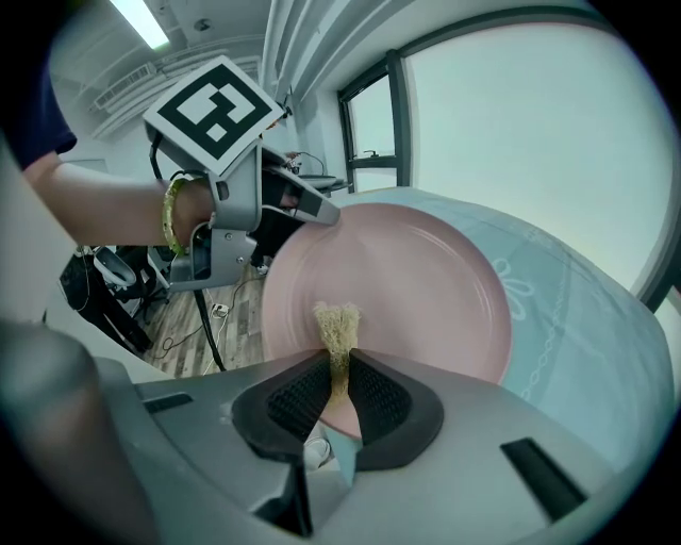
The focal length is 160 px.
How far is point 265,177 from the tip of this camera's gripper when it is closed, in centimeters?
13.6

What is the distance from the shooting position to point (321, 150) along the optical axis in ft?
5.421

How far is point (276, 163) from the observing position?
10.2 cm

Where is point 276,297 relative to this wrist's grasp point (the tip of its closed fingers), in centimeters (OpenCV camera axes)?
(-5.5, -2.5, 4.2)

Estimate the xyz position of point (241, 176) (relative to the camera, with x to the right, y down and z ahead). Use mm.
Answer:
(-63, -59, 84)

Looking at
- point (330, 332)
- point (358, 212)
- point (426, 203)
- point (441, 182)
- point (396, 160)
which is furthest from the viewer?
point (396, 160)

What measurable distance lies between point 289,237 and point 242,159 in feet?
0.293

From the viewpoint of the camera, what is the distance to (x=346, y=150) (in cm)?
166.4

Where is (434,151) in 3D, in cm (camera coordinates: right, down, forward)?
(65.0, -80.9, 86.9)

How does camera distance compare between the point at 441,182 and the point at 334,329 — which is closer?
the point at 334,329

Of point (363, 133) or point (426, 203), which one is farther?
point (363, 133)

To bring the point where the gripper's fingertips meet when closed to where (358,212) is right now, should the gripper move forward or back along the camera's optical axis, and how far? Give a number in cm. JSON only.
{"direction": "forward", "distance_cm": 9.3}

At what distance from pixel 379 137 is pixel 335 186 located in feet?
2.106

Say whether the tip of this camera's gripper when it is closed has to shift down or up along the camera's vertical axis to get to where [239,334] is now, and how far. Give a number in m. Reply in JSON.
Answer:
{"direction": "down", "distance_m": 0.499}

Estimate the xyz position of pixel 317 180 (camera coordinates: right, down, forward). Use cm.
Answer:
(-19.7, -76.8, 128.4)

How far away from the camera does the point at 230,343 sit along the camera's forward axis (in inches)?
43.14

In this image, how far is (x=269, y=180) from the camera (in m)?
0.113

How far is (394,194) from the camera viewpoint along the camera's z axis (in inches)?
28.81

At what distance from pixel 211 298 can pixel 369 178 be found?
7.541 ft

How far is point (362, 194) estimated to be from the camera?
0.793 m

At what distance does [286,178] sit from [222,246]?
73mm

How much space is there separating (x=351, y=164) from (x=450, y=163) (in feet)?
4.114

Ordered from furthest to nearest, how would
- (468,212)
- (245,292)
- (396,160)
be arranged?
(245,292) > (396,160) > (468,212)

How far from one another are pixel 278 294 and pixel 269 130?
290.5 centimetres

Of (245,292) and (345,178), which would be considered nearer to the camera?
(245,292)

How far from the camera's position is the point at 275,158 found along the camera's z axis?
3.76 inches

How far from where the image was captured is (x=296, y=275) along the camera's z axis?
0.166 meters
